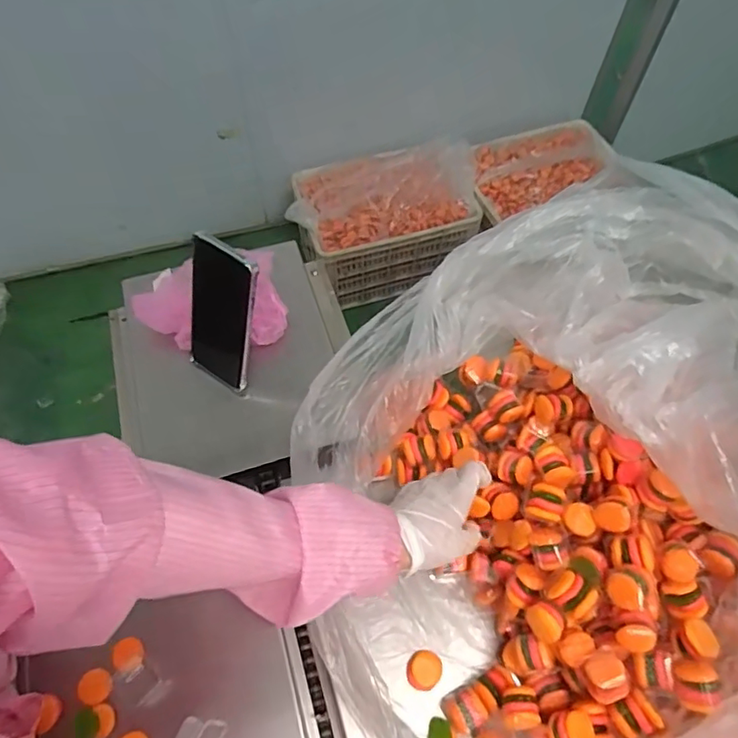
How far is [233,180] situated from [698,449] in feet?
4.795

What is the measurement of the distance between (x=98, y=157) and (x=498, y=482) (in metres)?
1.334

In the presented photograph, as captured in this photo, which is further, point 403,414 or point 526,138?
point 526,138

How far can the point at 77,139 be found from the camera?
1254 mm

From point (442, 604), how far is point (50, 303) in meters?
1.597

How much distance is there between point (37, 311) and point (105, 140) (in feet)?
1.982

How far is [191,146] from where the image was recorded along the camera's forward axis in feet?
4.596

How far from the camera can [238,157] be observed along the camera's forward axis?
146.6 cm

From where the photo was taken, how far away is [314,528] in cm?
40.3

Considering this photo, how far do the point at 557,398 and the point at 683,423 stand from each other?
138 millimetres

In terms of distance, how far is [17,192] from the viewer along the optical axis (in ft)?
4.499

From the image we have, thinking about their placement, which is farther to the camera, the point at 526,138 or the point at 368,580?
the point at 526,138

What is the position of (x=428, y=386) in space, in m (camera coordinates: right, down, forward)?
(0.060, 0.018, 0.539)

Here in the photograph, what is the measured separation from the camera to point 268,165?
1515mm

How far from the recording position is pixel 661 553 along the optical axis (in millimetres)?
454

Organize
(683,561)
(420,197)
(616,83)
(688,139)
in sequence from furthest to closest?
(688,139)
(616,83)
(420,197)
(683,561)

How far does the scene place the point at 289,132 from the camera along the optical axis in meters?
1.373

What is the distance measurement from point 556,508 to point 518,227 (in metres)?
0.273

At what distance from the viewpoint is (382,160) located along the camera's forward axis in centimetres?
147.1

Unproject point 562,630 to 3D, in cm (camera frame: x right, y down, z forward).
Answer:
(15.8, 21.3, 43.3)

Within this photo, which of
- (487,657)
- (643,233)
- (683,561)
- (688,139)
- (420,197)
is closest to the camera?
(683,561)

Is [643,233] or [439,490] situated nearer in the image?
[439,490]

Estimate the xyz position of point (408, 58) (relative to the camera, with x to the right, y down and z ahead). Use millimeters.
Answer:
(85, -672, 1157)
